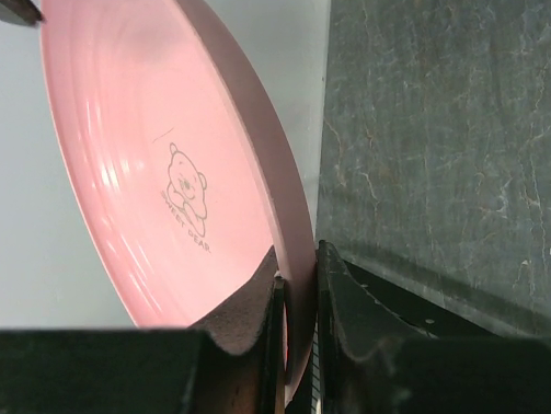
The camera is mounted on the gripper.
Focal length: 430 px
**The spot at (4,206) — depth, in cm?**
49.8 centimetres

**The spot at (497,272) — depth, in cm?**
37.1 centimetres

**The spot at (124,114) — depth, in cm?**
21.3 centimetres

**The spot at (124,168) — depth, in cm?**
23.4 centimetres

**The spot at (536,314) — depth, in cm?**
34.2 centimetres

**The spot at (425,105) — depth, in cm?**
43.1 centimetres

